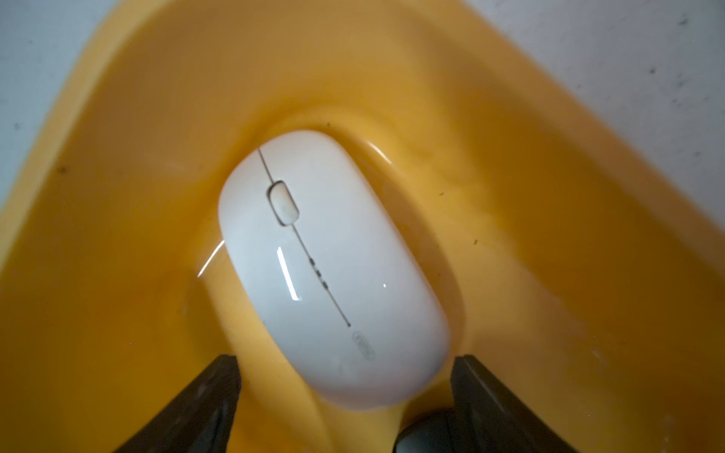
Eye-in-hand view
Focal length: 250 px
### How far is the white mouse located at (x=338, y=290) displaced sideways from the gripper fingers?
0.6 centimetres to the left

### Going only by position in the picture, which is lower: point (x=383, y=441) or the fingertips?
point (x=383, y=441)

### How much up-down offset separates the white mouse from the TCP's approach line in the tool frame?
3.2 centimetres up

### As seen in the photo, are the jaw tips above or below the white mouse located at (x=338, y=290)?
below

